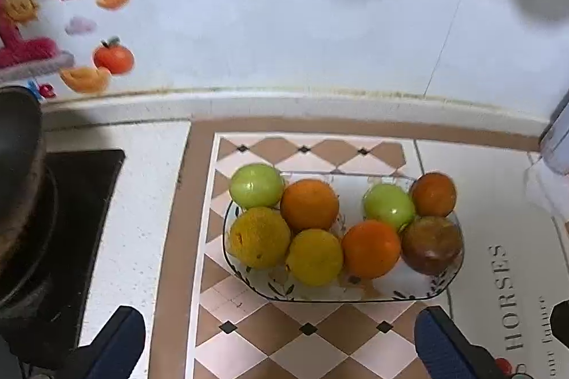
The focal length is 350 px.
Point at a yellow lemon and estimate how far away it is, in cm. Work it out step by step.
Pixel: (315, 255)
Endpoints: (308, 285), (322, 230)
Apparent size = sqrt((322 - 308)^2 + (285 - 230)^2) = 57 px
Real size: about 5.5 cm
Depth = focal length * real size / apparent size = 350 * 5.5 / 57 = 33.8 cm
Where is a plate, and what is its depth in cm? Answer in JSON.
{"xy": [276, 283], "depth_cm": 36.3}
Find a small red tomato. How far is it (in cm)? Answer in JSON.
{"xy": [111, 56], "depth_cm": 40.7}
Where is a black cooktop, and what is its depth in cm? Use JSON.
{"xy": [47, 330], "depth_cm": 33.0}
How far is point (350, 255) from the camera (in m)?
0.339
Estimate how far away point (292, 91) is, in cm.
46.9
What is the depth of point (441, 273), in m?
0.361
